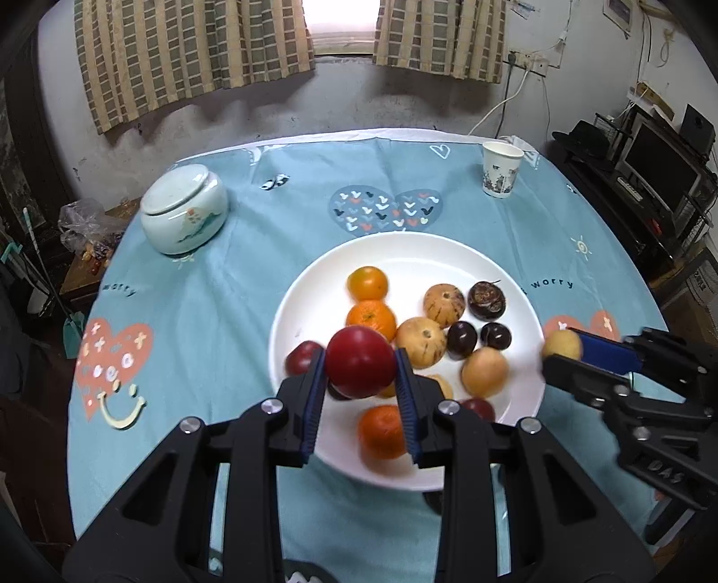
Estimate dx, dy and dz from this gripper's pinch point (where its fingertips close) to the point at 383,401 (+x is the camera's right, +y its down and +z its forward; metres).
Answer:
(0.021, 0.065, 0.091)

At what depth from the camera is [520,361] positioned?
0.755 ft

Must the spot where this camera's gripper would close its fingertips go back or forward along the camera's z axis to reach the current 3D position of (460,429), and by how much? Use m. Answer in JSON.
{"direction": "back", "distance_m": 0.064}

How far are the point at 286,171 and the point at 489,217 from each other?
1.100 ft

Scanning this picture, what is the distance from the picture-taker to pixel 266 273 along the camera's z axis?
30.5 centimetres

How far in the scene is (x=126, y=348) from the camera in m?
0.232

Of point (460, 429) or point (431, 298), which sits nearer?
point (460, 429)

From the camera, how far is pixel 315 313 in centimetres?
26.6

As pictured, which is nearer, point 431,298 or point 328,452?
point 328,452

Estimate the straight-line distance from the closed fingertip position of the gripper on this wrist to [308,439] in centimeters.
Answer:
6.1

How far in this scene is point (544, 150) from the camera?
100.6 cm

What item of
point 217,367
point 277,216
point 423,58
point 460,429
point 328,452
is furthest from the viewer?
point 423,58

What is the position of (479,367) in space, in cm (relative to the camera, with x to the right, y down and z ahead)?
(10.1, 7.0, 20.9)

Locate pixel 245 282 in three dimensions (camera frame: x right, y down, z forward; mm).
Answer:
(-128, -2, 295)

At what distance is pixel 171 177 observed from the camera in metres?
0.292

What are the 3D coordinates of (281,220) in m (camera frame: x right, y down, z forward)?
(-0.105, -0.087, 0.355)

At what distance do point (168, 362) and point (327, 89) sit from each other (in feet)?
3.129

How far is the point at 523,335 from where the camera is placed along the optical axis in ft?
0.792

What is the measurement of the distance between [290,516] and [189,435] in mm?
177

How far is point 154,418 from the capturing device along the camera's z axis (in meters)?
0.193

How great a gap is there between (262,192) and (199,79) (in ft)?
2.045

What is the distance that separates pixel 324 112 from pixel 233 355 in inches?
36.79

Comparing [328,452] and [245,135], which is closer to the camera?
[328,452]

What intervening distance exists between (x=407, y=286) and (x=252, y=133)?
36.75 inches

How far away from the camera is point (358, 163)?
1.455 feet

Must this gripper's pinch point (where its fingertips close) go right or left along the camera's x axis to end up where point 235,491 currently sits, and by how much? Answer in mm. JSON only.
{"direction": "left", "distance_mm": 27}

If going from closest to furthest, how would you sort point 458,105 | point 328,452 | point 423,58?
point 328,452 → point 423,58 → point 458,105
